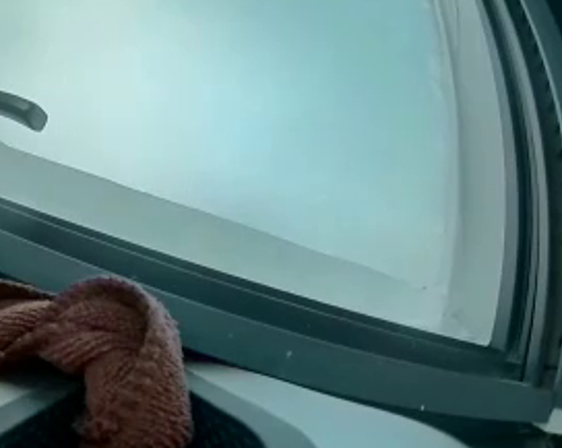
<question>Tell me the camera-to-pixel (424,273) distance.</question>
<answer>21.4 cm</answer>
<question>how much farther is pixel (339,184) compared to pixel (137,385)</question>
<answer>14.5 cm</answer>
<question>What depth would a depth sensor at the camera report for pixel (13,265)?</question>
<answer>8.1 cm</answer>
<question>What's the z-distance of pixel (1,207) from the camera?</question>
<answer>10.1 cm</answer>
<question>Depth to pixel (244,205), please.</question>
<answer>19.2 cm</answer>
